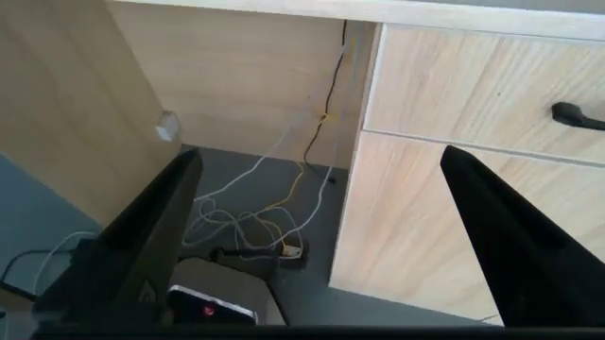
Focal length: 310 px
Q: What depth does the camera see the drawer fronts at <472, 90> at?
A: 0.290m, roughly.
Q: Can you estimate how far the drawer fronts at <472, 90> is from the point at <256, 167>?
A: It comes to 1.051m.
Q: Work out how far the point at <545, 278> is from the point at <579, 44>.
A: Around 0.253m, point to point.
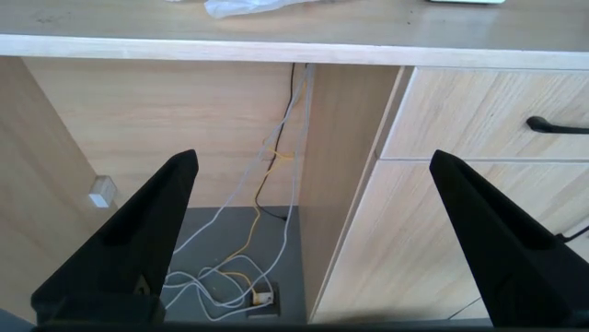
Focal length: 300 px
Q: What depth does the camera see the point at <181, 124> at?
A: 0.916m, roughly.
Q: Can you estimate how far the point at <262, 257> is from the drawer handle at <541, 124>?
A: It comes to 0.946m.
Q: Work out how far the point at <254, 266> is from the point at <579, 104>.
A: Around 0.980m, point to point.
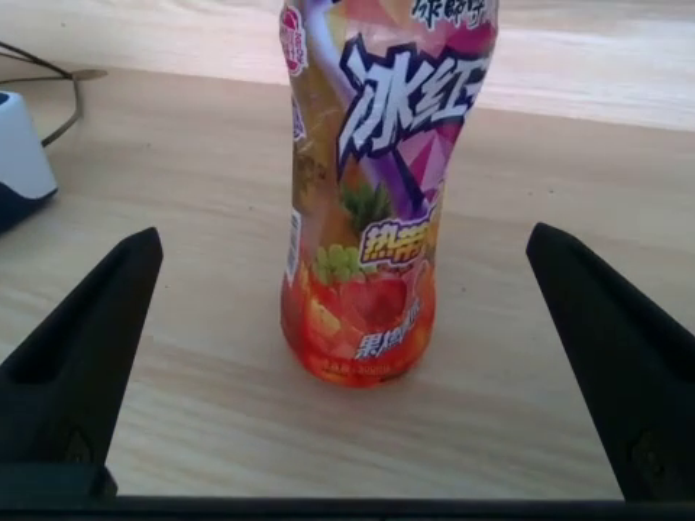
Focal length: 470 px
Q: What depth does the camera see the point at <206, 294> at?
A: 0.236m, roughly.
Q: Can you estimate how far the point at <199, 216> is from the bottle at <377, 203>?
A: It comes to 0.184m.
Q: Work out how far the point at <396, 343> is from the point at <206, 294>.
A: Around 0.108m, point to point.
